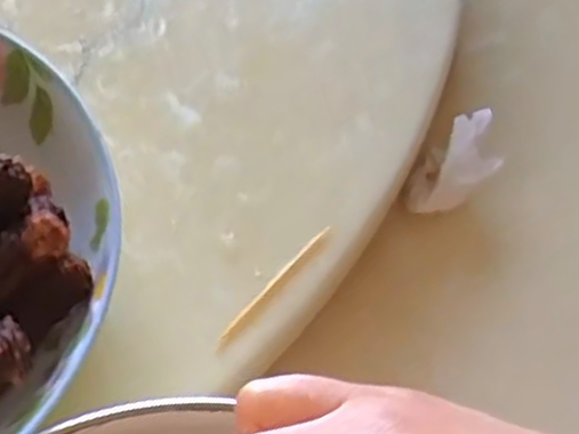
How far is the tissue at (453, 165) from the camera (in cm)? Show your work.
Edges: (492, 111), (412, 213)
Actual size ~ 5.2 cm
Apparent size = sqrt((492 - 412)**2 + (213 - 111)**2) = 130 px
Focal length ~ 880 px
Depth = focal length * actual size / apparent size = 880 * 5.2 / 130 = 35.2 cm
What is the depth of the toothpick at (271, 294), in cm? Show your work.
Edges: (330, 228), (216, 348)
Actual size ~ 5.8 cm
Apparent size = sqrt((330 - 216)**2 + (348 - 228)**2) = 166 px
Depth = focal length * actual size / apparent size = 880 * 5.8 / 166 = 30.7 cm
